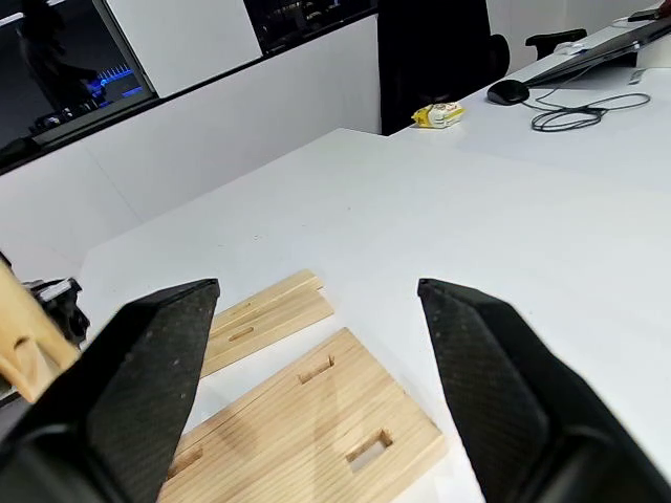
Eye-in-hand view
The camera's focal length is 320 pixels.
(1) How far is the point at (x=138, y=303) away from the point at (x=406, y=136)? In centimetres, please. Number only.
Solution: 75.7
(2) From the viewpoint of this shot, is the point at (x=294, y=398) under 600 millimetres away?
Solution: Yep.
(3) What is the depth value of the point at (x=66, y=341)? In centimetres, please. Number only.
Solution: 19.8
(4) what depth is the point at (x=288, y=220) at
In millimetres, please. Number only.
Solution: 596
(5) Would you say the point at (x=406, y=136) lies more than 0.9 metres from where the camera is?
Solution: Nope.
